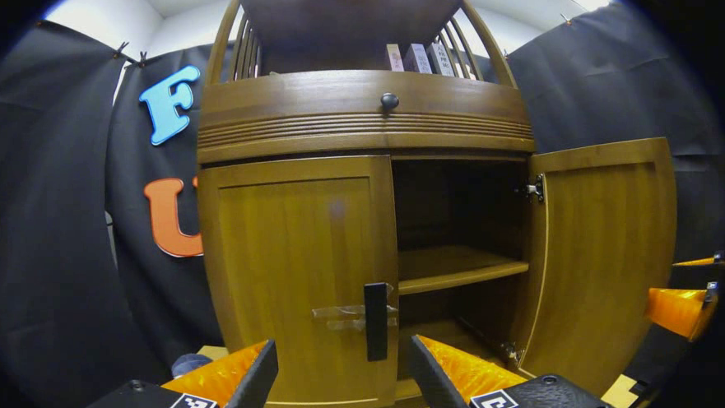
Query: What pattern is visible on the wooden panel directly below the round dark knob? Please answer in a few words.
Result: Horizontal parallel grooves
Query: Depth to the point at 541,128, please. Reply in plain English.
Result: Relative to the camera, the point at 541,128 sits at a depth of 0.904 m.
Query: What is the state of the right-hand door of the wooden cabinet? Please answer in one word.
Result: Open
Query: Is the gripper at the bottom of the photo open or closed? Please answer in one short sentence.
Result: The gripper is open.
